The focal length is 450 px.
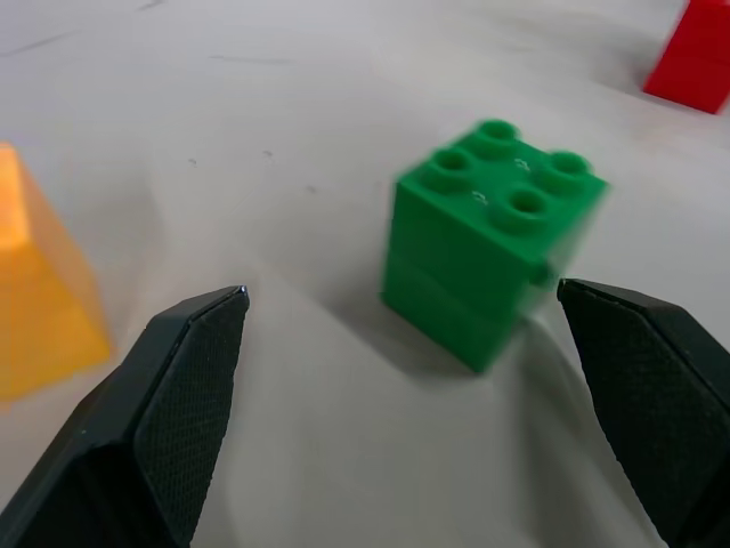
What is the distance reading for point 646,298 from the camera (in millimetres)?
79

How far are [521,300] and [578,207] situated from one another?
0.021 metres

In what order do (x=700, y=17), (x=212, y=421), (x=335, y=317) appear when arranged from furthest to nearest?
(x=700, y=17)
(x=335, y=317)
(x=212, y=421)

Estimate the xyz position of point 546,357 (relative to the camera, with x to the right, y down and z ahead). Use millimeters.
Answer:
(43, 19, 105)

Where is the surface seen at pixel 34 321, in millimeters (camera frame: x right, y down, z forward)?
(-63, 9, 84)

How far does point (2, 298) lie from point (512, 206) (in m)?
0.093

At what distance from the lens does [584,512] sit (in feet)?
0.272

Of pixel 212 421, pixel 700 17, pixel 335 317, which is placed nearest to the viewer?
pixel 212 421

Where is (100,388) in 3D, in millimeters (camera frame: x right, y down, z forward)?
(-36, 15, 61)

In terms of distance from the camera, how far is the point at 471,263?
8.6 centimetres

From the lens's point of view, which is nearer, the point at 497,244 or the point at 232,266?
the point at 497,244

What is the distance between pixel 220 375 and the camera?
0.267 feet

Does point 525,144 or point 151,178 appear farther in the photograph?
point 151,178

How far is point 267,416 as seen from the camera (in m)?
0.093

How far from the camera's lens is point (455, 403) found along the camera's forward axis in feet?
0.319

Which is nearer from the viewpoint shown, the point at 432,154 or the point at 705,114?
the point at 432,154

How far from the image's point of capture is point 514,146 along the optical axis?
0.095 metres

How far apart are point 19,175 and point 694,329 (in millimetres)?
122

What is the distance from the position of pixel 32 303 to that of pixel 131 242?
43 mm

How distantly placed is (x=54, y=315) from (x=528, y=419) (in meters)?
0.098

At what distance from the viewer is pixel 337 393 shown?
97 mm

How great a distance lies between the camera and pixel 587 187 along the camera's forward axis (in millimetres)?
90

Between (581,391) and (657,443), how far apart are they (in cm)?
3.3
